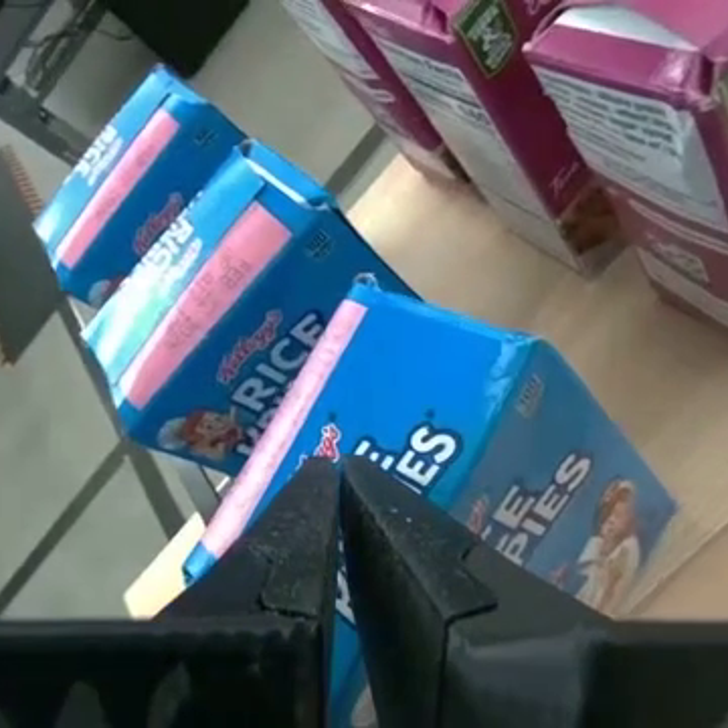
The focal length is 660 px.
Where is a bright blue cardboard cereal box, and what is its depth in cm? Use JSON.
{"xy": [150, 160], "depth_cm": 19.3}
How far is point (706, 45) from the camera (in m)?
0.10
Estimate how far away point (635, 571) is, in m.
0.18
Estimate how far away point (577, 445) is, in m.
0.13
